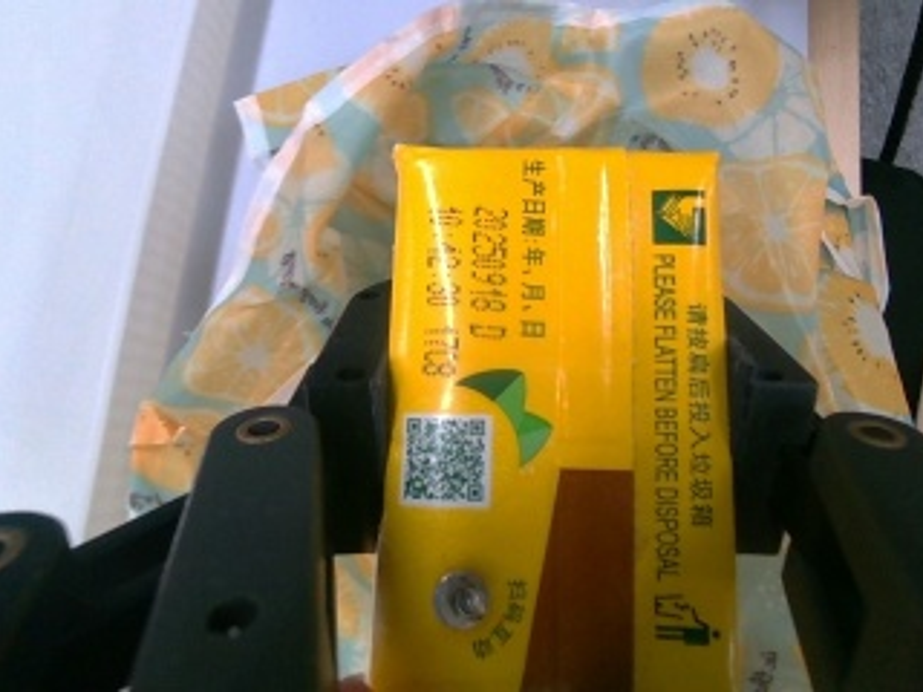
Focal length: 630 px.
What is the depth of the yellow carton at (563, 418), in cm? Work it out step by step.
Physical span ≈ 4.5 cm
Endpoints: (390, 418), (728, 418)
Span in the image = 728 − 390 = 338 px
Distance = focal length × physical span / span in the image = 630 × 4.5 / 338 = 8.4 cm
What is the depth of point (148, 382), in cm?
22.7
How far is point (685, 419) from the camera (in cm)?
8.4
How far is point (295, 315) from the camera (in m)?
0.179
